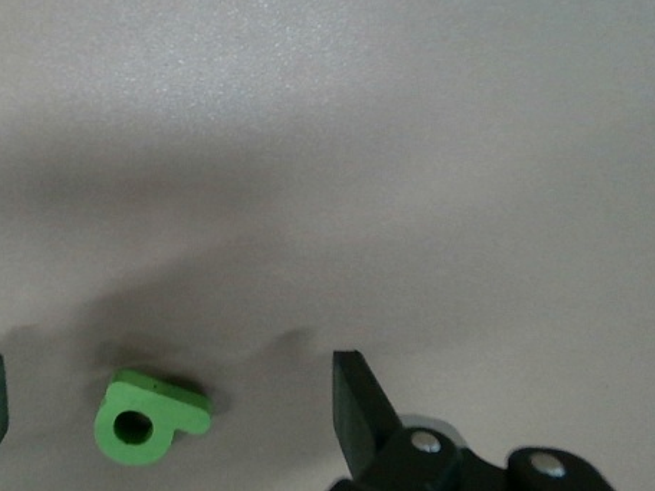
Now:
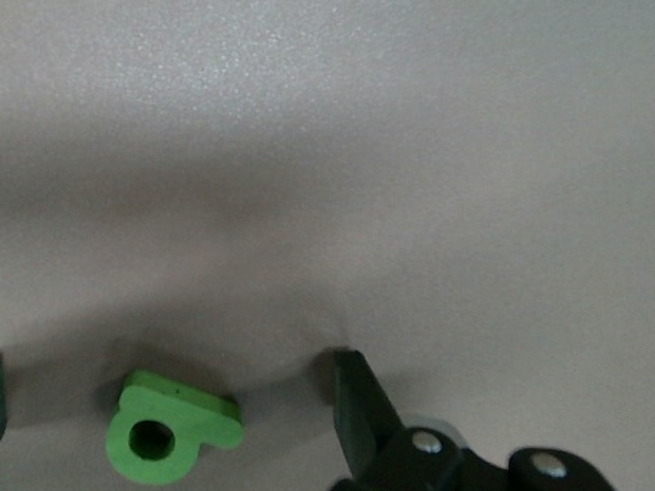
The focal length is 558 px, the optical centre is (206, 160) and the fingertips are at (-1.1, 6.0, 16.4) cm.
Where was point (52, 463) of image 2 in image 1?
[49, 449]
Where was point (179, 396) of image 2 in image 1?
[156, 390]
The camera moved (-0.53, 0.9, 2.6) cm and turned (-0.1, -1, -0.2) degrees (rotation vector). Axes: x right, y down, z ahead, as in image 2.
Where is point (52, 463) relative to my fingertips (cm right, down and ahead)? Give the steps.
In image 1: (49, 449)
Lens distortion: small, but the point shifts too little to triangulate reliably
Estimated depth ≈ 14.5 cm
Right of the camera ≈ -4.1 cm
Down from the camera ≈ 8.0 cm
Offset = (right, down, depth) - fingertips = (-4.1, 8.0, 14.5) - (-1.1, 6.0, 16.4) = (-3.0, 2.0, -1.9) cm
Between the fingers? maybe
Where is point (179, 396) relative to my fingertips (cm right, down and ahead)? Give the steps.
In image 1: (156, 390)
Lens distortion: small
Without the rotation = (156, 390) rotated by (0.1, 1, 0.2) degrees = (165, 388)
Disparity in x = 165 - 179 = -14 px
Pixels from centre = 165 - 206 = -41 px
Depth = (focal length × move right - pixels from centre × move ahead) / disparity = (558 × (-0.53) - (-41) × 2.6) / (-14) = (-295.74 - (-106.6)) / (-14) = -189.14 / (-14) = 13.5 cm
Right of the camera = (x - centre x) × depth / focal length = (179 - 206) × 13.5 / 558 = -0.7 cm
Down from the camera = (y - centre y) × depth / focal length = (396 - 160) × 13.5 / 558 = 5.7 cm
Offset = (right, down, depth) - fingertips = (-0.7, 5.7, 13.5) - (-1.1, 6.0, 16.4) = (0.4, -0.3, -2.9) cm
Between the fingers? maybe
